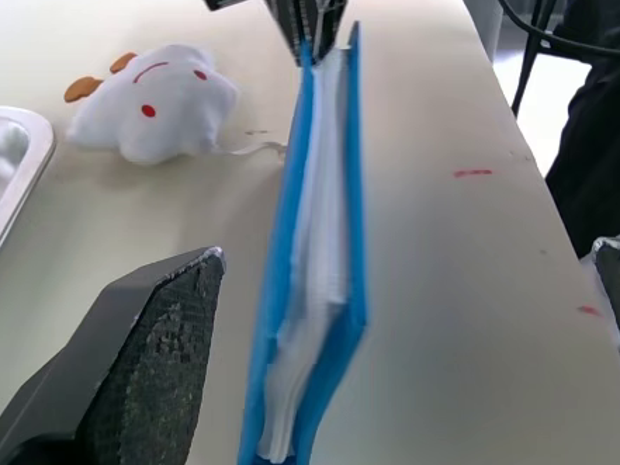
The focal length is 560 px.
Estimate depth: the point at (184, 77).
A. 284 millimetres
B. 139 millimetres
A.
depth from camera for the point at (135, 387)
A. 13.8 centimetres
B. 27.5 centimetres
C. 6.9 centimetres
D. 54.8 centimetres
C.
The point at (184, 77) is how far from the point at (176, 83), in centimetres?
0.6 centimetres
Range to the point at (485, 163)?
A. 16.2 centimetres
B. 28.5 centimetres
B.
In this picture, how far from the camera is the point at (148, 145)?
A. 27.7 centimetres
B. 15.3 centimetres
A.
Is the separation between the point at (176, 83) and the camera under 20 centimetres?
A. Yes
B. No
B.
